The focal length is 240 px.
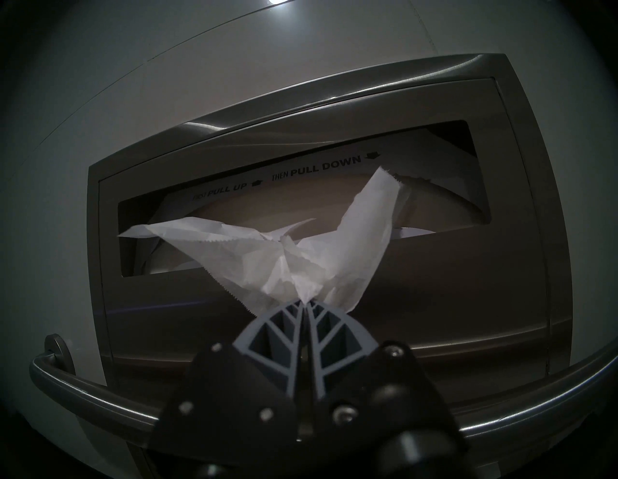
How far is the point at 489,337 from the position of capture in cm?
13.7

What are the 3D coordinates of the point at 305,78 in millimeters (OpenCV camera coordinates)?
(0, -137, 190)

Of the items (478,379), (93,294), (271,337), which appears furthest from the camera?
(93,294)

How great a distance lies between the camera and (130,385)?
0.662 ft

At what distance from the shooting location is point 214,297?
186 millimetres

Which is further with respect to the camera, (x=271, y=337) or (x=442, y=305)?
(x=442, y=305)

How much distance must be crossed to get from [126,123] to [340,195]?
25.6 cm

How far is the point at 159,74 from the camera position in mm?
230

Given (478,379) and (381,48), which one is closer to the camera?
(478,379)

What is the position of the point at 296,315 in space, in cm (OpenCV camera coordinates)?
(-0.4, 3.8, 11.2)

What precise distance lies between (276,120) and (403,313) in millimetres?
173

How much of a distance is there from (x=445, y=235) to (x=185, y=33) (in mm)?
343

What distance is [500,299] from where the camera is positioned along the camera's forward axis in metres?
0.137

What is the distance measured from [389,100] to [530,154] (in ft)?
0.363

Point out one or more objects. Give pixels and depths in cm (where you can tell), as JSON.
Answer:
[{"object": "toilet seat cover", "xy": [284, 264]}, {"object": "steel dispenser", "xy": [521, 234], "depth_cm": 13.6}]

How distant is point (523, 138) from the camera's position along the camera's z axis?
0.455ft

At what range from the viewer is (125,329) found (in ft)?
0.675

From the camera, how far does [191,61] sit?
22.1 centimetres
